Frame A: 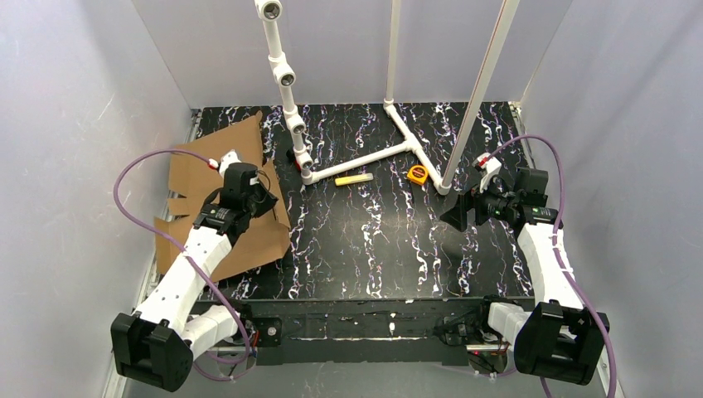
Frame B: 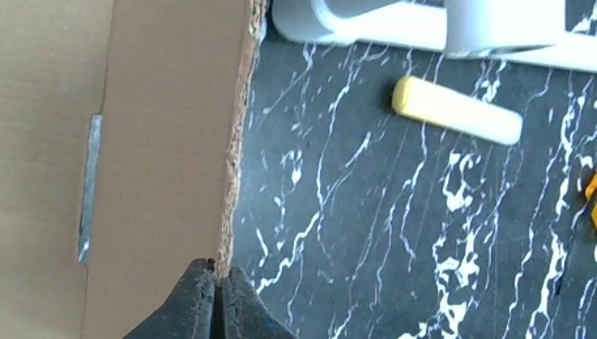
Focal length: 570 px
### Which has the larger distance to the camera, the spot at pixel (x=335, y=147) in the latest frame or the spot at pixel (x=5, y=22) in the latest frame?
the spot at pixel (x=335, y=147) in the latest frame

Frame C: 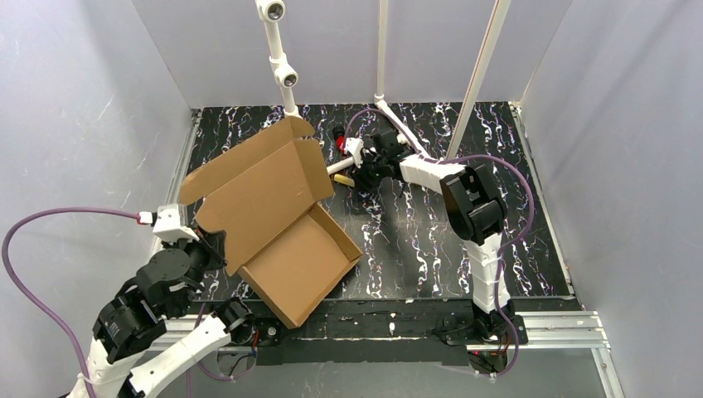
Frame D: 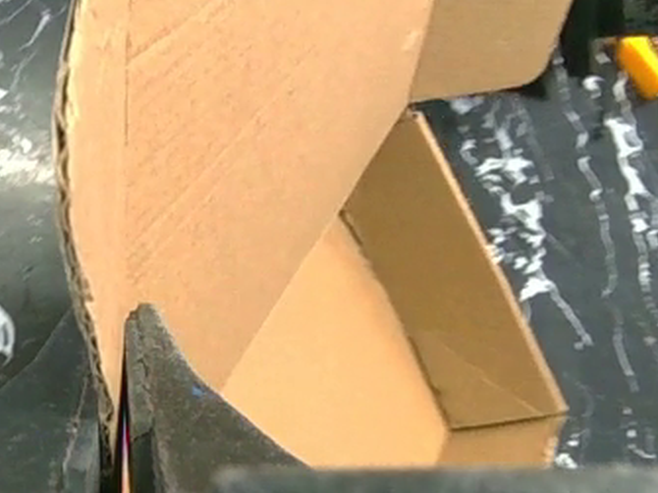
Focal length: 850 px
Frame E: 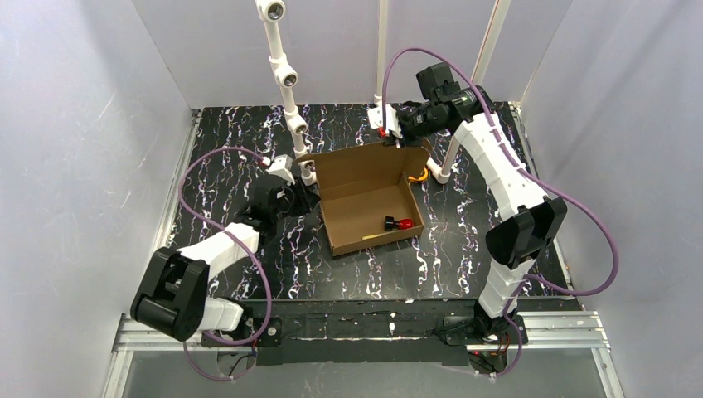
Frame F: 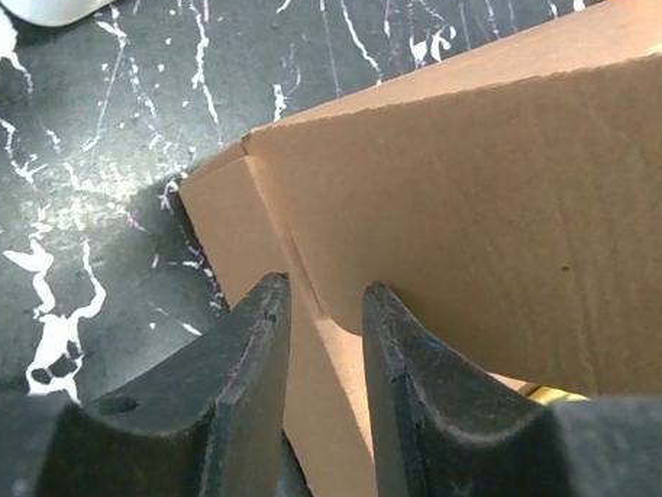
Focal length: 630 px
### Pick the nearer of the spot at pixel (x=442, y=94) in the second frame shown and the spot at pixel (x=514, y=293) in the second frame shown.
the spot at pixel (x=442, y=94) in the second frame shown

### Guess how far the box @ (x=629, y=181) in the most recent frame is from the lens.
about 3.6 inches

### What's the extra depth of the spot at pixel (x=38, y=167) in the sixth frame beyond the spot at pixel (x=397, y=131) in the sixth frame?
about 2.9 inches

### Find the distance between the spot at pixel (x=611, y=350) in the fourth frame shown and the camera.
about 22.7 inches

